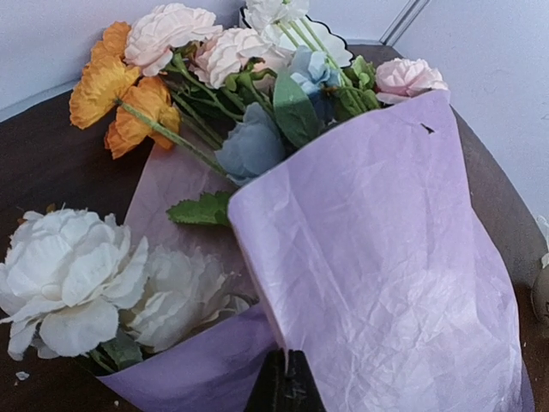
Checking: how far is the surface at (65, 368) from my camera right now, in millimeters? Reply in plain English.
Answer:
From the viewpoint of this photo, the surface at (65, 368) is 106 mm away.
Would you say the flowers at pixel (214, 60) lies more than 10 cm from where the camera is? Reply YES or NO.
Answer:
YES
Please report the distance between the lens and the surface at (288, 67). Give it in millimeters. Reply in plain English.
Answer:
The surface at (288, 67) appears at a camera distance of 202 mm.
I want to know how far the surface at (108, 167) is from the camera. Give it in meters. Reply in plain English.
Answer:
The depth of the surface at (108, 167) is 0.167 m.
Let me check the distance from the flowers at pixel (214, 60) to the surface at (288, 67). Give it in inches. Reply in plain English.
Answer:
The real-world distance between the flowers at pixel (214, 60) and the surface at (288, 67) is approximately 2.3 in.
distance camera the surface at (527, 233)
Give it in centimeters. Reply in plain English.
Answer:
The surface at (527, 233) sits 42.8 cm from the camera.
